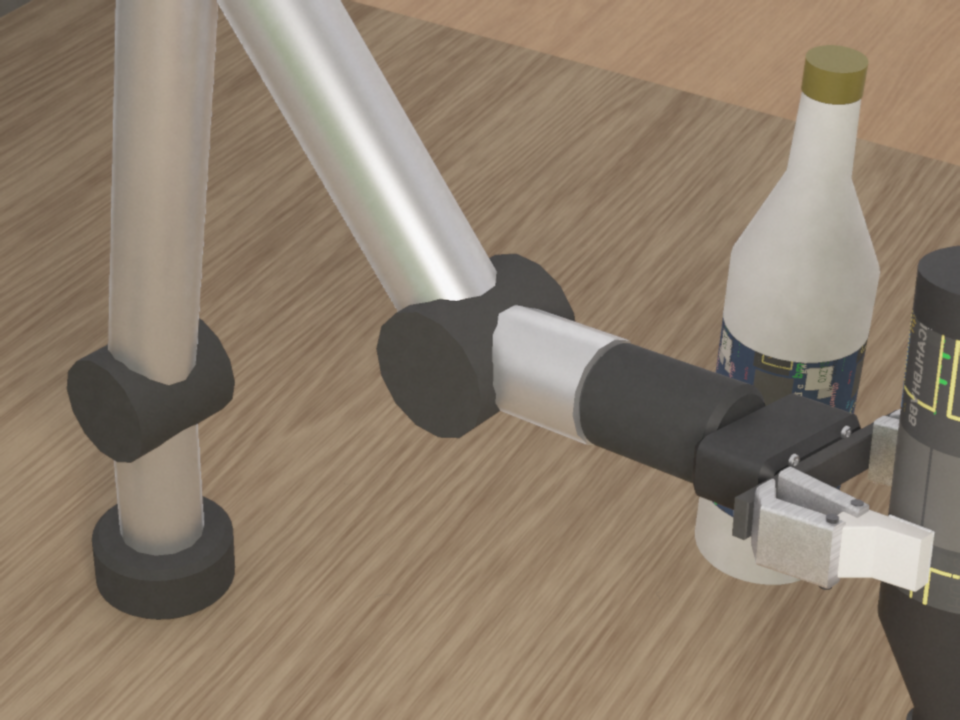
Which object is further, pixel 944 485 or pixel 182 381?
pixel 182 381

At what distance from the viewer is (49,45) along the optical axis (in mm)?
1572

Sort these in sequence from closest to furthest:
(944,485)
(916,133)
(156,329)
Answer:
(944,485) < (156,329) < (916,133)

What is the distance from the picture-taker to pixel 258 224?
1351mm

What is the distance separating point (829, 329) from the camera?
3.149 feet

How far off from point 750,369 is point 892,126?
6.846ft

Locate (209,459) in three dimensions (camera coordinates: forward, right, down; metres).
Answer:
(1.129, -0.160, 0.059)

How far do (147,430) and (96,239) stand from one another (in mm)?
421

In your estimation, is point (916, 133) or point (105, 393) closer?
point (105, 393)

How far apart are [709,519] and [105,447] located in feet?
1.091

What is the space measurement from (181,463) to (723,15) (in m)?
2.469

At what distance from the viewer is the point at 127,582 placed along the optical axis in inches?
39.31

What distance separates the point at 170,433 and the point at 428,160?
9.76 inches

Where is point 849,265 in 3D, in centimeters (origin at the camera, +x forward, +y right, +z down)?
(95.0, 18.4, -4.7)

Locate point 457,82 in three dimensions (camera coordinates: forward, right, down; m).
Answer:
(1.544, -0.018, -0.224)

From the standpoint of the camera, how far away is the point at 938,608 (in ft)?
2.088

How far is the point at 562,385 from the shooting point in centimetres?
73.9

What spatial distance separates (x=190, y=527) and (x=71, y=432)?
0.574ft

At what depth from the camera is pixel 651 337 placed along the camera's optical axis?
4.107ft

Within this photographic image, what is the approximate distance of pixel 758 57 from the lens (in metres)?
3.160

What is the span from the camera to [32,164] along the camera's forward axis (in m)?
1.410

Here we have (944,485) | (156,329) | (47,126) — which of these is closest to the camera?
(944,485)

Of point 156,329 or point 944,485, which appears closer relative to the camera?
point 944,485
